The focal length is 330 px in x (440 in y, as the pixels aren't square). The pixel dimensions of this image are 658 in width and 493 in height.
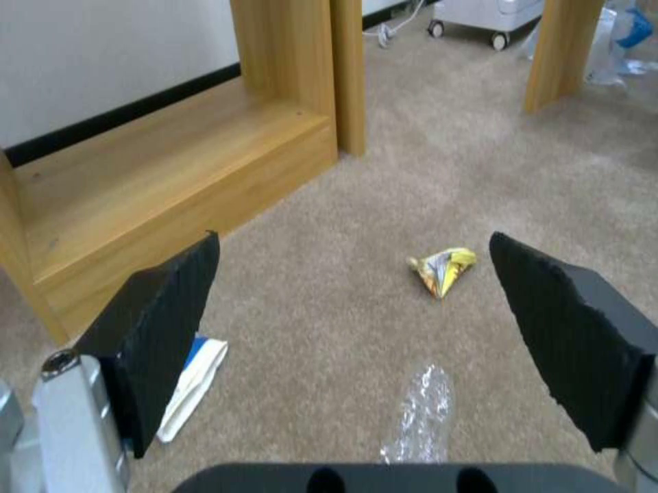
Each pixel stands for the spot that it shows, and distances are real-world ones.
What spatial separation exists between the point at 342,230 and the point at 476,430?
325 mm

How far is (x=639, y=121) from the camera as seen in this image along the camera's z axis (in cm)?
73.2

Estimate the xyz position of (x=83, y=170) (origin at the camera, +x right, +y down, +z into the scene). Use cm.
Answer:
(-47.4, -11.2, 64.0)

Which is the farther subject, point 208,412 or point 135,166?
point 135,166

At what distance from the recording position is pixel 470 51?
1.13 m

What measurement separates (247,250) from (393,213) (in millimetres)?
268

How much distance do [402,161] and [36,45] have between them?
922mm

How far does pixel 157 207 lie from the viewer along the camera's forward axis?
537 mm

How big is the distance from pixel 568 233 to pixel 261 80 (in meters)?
0.70

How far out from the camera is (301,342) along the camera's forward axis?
460mm

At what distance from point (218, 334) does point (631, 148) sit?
0.83 m

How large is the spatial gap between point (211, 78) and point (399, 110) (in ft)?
2.09

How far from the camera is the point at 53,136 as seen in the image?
0.90 m

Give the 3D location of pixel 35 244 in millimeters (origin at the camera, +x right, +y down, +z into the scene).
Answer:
(-442, -5, 500)

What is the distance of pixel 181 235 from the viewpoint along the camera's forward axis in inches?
22.05

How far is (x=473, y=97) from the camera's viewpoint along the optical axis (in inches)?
35.37

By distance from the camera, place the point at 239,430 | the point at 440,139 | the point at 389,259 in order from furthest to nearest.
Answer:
the point at 440,139
the point at 389,259
the point at 239,430

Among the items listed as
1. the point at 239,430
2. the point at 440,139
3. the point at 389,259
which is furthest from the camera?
the point at 440,139

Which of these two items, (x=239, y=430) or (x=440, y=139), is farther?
(x=440, y=139)

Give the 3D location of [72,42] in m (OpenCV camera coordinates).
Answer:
(-0.665, -0.403, 0.861)

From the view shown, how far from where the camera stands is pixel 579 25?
0.77 metres

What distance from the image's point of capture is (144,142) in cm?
69.6

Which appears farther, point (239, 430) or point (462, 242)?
point (462, 242)
